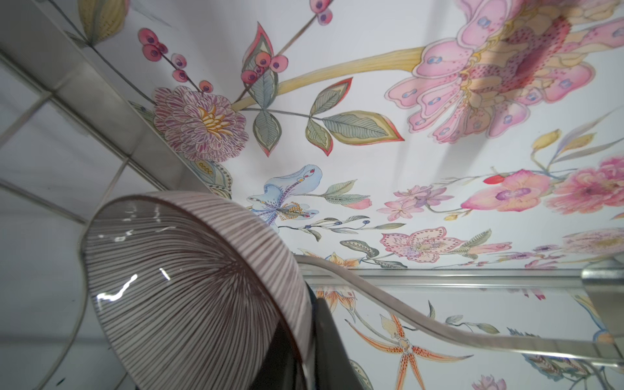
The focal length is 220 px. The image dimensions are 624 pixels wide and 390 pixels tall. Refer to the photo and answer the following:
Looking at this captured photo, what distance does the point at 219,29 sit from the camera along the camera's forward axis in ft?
0.476

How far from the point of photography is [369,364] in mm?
476

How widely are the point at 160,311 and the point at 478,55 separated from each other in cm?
25.5

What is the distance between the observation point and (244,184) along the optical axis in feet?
0.963

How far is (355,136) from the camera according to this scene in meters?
0.223

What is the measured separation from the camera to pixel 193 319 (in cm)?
12.0

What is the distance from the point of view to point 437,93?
7.11 inches

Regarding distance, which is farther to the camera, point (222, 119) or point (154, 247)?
point (222, 119)

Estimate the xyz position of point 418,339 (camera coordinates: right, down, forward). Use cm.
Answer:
(25.5, 32.2, 48.1)

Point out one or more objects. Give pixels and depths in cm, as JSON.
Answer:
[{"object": "ribbed bowl", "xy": [188, 287], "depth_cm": 12.2}]

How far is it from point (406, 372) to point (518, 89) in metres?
0.527

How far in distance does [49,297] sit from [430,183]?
1.125 ft

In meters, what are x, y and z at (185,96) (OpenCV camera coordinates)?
(-0.100, -0.070, 0.183)

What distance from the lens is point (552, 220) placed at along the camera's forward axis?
32.8 cm

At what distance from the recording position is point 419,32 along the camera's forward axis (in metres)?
0.146

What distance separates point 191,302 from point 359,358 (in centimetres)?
50.7

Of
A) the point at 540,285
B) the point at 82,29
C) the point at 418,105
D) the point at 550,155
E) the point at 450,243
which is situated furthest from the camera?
the point at 540,285

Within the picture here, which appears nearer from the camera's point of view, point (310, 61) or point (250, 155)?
point (310, 61)
